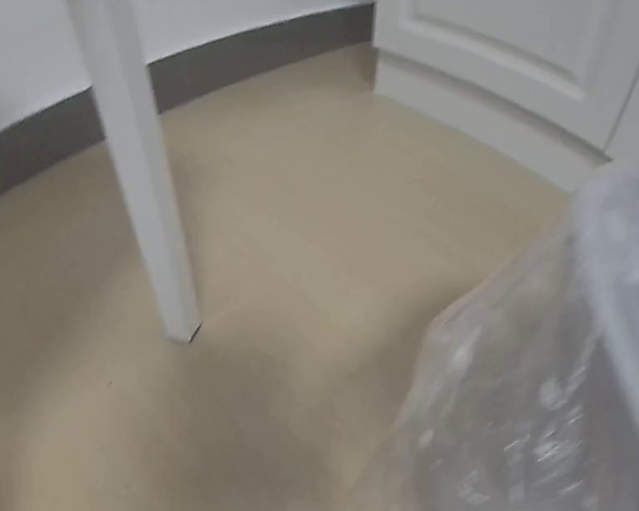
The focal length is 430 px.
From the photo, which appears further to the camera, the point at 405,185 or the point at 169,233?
the point at 405,185

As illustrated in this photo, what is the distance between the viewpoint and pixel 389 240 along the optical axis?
51.6 centimetres

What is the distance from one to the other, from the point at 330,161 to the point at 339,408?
1.260ft

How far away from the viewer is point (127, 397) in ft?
1.086

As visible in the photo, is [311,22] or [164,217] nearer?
[164,217]

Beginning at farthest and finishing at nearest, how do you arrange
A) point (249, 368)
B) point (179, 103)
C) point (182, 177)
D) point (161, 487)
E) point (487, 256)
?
point (179, 103), point (182, 177), point (487, 256), point (249, 368), point (161, 487)

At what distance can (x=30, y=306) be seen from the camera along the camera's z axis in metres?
0.400

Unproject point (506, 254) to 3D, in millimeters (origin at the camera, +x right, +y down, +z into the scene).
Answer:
(222, -9, 524)

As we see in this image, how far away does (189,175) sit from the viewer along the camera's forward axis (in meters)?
0.592

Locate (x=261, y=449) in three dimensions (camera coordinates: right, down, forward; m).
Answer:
(-0.041, 0.151, 0.312)

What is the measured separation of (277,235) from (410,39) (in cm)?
43.4

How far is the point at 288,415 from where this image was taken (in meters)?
0.337

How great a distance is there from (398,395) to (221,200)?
329 mm

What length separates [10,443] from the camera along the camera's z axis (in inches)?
11.03

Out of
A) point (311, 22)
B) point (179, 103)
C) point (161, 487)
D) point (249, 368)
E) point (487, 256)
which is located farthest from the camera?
point (311, 22)

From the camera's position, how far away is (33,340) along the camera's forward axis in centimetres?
36.7

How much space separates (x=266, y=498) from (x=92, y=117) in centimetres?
63.7

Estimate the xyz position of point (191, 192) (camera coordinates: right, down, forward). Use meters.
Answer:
(-0.163, -0.087, 0.560)

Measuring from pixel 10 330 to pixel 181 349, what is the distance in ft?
0.661

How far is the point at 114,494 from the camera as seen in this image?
26.4 centimetres

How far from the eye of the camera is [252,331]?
0.399 meters

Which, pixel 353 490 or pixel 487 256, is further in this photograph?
pixel 487 256

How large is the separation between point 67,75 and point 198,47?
239 mm
